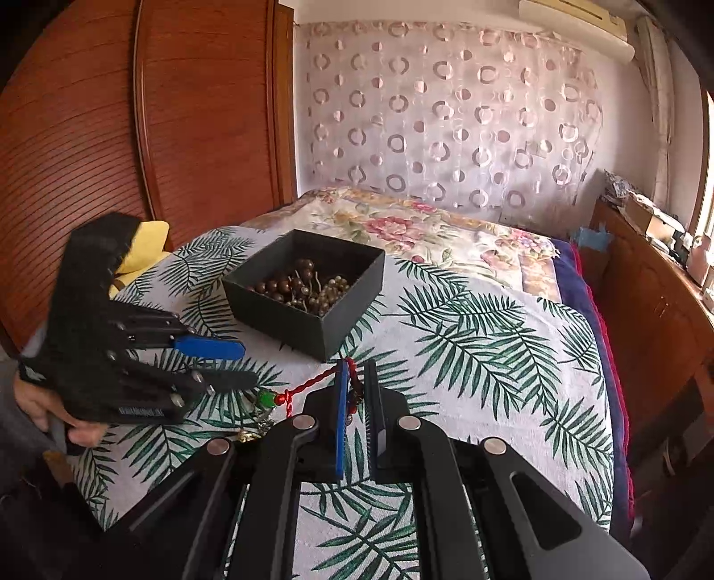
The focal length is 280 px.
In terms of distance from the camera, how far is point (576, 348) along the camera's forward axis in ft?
0.81

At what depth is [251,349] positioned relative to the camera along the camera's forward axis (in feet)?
0.85

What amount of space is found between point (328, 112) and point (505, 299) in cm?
218.2

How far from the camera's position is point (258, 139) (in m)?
1.10

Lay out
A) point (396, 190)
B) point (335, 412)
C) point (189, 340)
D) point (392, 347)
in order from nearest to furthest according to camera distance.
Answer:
point (335, 412) → point (189, 340) → point (392, 347) → point (396, 190)

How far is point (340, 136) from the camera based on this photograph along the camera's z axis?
193.0 cm

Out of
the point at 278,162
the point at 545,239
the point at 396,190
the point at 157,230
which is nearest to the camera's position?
the point at 157,230

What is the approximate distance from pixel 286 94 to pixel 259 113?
1.02 meters

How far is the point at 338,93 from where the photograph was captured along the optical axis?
1.71 m

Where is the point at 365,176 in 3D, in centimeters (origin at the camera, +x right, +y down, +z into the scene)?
(7.7, -101.3, 207.5)

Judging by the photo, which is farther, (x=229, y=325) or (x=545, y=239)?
(x=545, y=239)

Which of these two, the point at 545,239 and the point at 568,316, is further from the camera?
the point at 545,239

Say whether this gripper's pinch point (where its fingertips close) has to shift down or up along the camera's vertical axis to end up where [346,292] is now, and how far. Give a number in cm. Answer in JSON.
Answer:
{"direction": "up", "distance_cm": 4.4}

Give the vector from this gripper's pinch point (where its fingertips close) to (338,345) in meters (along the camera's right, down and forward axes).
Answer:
(-0.017, 0.005, 0.130)

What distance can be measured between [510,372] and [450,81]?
6.609 ft

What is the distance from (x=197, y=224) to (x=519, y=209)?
2.04 meters

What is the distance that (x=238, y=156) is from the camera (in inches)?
40.69

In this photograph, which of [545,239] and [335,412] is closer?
[335,412]

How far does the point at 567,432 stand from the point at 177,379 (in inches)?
12.23

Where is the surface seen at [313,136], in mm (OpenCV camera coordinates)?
(-360, -1388, 2006)

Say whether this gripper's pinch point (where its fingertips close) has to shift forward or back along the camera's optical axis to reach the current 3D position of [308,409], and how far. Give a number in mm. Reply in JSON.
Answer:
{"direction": "back", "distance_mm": 40}

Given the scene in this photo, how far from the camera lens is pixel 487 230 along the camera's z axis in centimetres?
118.1

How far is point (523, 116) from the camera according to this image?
50.82 inches

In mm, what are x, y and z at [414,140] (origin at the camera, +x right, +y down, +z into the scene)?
(435, -1186, 1747)

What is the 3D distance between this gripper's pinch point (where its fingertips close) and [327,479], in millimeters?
65

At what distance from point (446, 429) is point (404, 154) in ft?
6.79

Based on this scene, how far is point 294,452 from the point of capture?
2.65 inches
